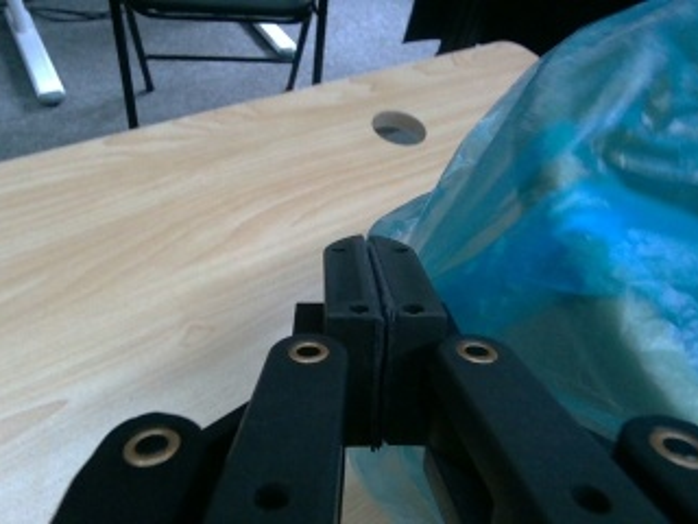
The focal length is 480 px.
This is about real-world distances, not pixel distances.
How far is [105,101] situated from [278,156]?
1183 millimetres

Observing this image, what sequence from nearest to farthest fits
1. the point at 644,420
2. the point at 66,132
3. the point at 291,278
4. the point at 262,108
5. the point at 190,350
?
1. the point at 644,420
2. the point at 190,350
3. the point at 291,278
4. the point at 262,108
5. the point at 66,132

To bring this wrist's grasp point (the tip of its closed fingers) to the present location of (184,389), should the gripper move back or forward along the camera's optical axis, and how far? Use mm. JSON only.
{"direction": "forward", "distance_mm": 134}

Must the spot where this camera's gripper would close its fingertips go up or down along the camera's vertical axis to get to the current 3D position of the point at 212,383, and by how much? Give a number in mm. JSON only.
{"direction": "down", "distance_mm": 58}

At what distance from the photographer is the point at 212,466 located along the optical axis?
5.9cm

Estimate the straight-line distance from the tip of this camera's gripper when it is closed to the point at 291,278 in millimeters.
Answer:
196

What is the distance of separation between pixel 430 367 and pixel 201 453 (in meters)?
0.037

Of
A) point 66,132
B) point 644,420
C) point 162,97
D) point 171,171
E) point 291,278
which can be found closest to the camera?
point 644,420

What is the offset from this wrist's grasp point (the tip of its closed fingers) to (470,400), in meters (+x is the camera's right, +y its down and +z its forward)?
(0.013, 0.011, -0.051)

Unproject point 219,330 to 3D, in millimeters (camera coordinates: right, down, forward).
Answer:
(-76, 40, 273)

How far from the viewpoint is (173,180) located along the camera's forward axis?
34.0 cm

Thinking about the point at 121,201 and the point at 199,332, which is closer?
the point at 199,332

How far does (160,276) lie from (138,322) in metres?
0.034

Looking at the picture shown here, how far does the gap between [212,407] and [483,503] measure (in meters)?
0.205

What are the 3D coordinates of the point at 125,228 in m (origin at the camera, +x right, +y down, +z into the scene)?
(-0.148, -0.022, 0.305)

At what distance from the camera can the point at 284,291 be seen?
0.298 m

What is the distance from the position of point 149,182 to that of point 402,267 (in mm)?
288

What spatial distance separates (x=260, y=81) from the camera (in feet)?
4.854

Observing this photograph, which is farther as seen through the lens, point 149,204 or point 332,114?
point 332,114

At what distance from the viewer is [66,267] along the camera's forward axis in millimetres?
279

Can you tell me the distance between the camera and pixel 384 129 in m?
0.431

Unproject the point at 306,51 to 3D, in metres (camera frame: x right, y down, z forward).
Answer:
(-0.149, -0.723, 1.618)

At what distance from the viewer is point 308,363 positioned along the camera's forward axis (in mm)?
70

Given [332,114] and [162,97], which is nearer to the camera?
[332,114]

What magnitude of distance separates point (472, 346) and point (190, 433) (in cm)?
4.4

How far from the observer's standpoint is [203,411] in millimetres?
243

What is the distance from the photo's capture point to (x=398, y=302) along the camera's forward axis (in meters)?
0.085
